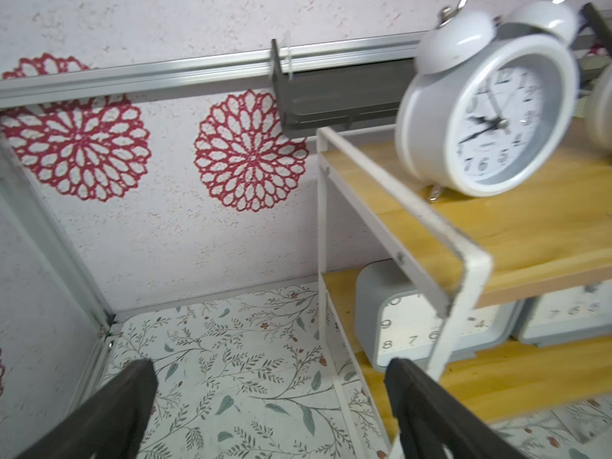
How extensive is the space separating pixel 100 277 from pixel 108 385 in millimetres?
578

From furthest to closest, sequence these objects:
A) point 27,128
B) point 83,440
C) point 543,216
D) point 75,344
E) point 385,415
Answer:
point 75,344
point 27,128
point 385,415
point 543,216
point 83,440

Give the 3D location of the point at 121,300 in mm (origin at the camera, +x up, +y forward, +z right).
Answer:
(-152, 542, -423)

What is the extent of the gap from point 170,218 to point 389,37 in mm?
465

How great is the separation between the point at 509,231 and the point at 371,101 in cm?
27.1

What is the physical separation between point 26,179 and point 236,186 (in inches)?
13.49

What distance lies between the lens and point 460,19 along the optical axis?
0.141 m

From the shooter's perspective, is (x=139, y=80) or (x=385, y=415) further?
(x=139, y=80)

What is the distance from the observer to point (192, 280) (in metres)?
0.562

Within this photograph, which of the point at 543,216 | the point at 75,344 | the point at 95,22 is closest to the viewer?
the point at 543,216

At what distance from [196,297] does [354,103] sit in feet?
1.584

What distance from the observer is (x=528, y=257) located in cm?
14.1

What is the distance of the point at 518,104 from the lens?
0.163 m

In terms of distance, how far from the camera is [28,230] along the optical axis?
37.0 cm

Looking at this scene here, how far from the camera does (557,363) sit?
285 millimetres

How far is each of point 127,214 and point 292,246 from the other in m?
0.341

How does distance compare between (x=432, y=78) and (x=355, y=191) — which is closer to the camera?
(x=432, y=78)

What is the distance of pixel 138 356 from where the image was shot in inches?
17.75

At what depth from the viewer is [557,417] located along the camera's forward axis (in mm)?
399

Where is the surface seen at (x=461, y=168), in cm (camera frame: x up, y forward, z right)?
(3.4, 16.4, 9.1)

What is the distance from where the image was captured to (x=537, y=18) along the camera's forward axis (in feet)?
0.483

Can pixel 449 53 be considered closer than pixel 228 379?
Yes

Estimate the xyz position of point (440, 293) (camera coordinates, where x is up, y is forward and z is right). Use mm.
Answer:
(-29, 131, 63)
